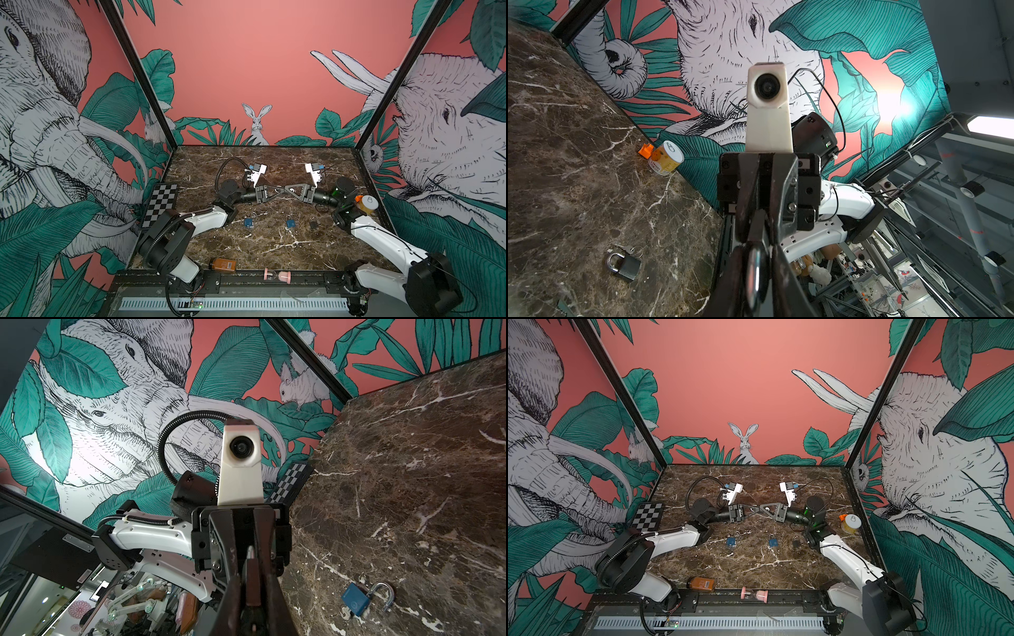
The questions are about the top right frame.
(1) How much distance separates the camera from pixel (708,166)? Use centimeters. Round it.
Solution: 69
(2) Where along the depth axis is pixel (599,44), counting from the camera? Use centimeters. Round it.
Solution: 56
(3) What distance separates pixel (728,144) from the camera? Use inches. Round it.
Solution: 26
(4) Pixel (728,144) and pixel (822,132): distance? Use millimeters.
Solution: 475
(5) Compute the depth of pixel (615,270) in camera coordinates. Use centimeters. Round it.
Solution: 28
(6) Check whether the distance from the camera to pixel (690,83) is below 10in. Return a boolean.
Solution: False
